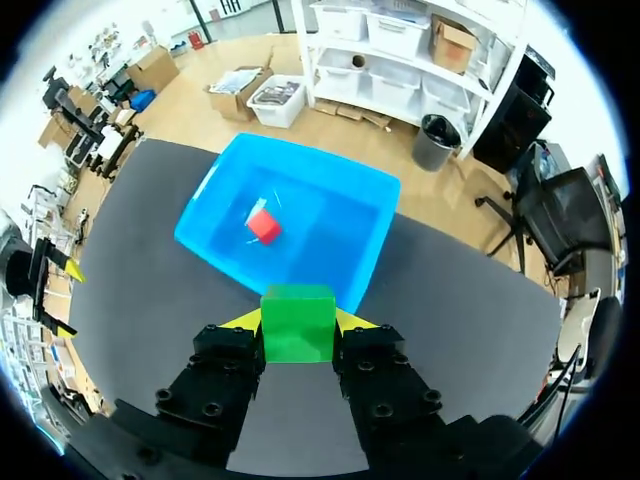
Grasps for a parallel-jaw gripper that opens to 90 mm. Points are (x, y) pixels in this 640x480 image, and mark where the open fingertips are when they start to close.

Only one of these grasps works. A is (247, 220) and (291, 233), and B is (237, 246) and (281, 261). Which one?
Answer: A

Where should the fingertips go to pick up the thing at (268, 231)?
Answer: [[253, 243], [281, 216]]

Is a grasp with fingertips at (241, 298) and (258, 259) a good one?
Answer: Yes

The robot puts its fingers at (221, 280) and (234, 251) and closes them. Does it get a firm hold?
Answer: Yes

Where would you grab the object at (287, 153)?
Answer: [[243, 291], [255, 265]]

